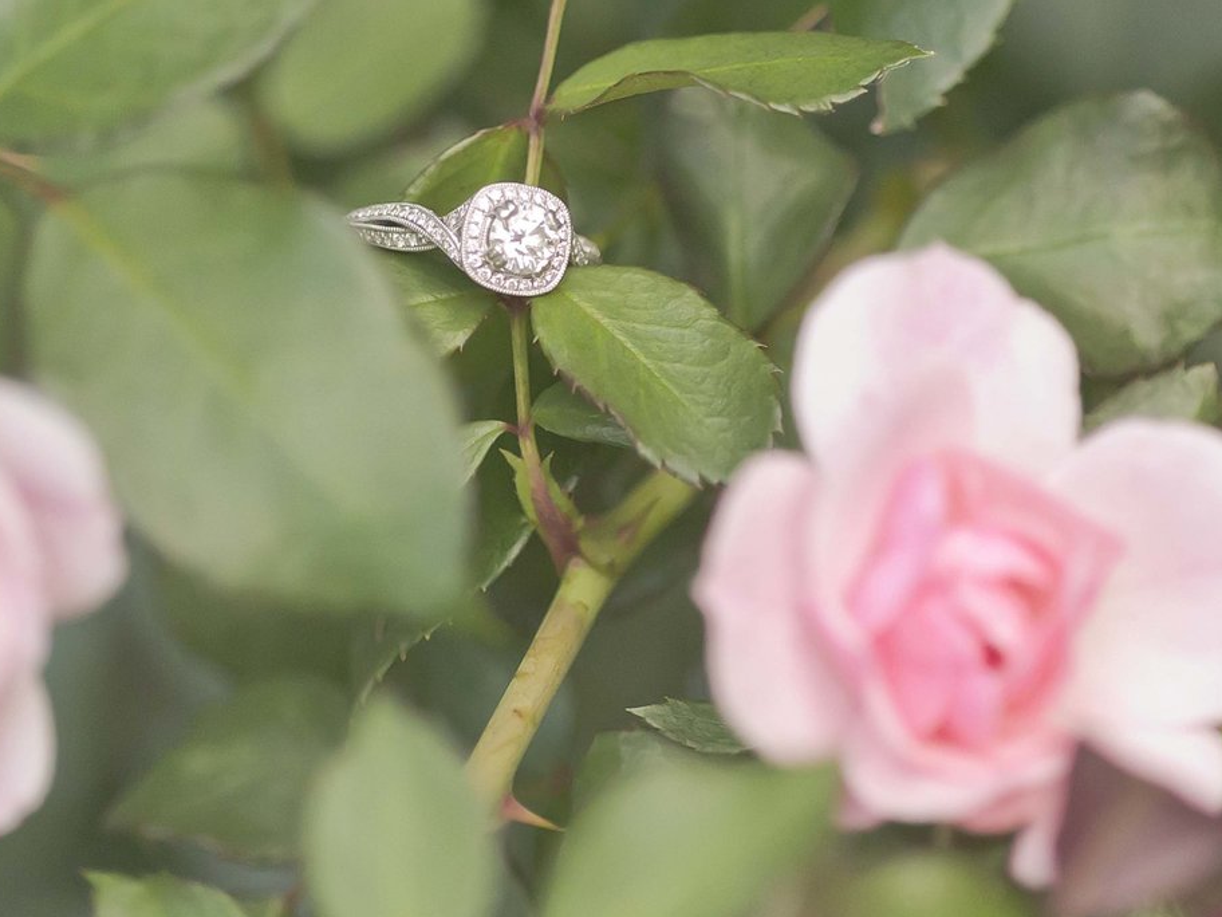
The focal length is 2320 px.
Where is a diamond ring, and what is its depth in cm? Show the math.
Location: (488, 236)
Edge pixels: (349, 219), (599, 251)
Apparent size = sqrt((599 - 349)**2 + (251 - 219)**2) = 252 px
True size ~ 2.2 cm
Distance from the camera = focal length * true size / apparent size = 2320 * 2.2 / 252 = 20.3 cm
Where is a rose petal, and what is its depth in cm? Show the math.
Location: (1189, 579)
Edge pixels: (1185, 425), (1193, 725)
Apparent size = sqrt((1193 - 1185)**2 + (725 - 425)**2) = 300 px
True size ~ 2.2 cm
Distance from the camera = focal length * true size / apparent size = 2320 * 2.2 / 300 = 17.0 cm
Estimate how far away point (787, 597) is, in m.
0.165
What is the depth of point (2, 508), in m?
0.155
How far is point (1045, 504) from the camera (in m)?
0.171
